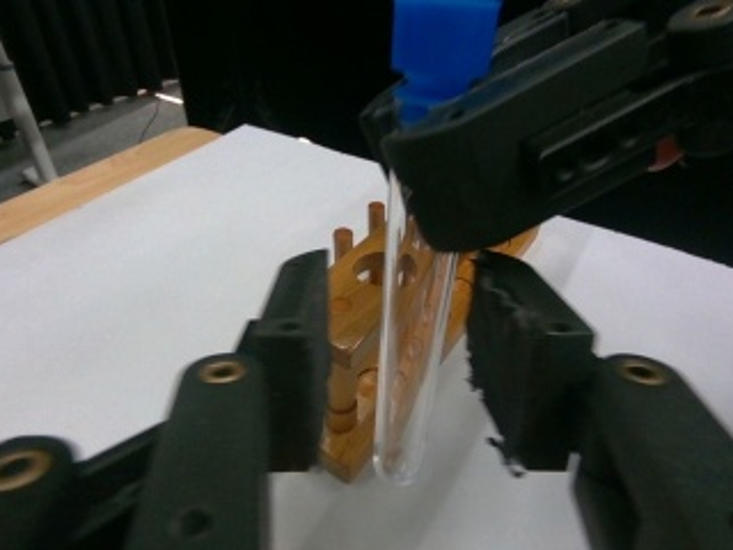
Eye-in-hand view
Query: Tell me the distance between the spot at pixel (525,278) and the spot at pixel (544,404).
Options: 10.4 cm | 2.3 cm | 4.9 cm | 1.1 cm
Result: 2.3 cm
Query: How far off is the spot at pixel (447,244) from whoever took this picture?
Options: 16.1 cm | 8.7 cm | 4.7 cm
Result: 8.7 cm
Query: I need to know if the spot at pixel (550,321) is closer than 4.5 cm to the camera.
Options: Yes | No
Result: No
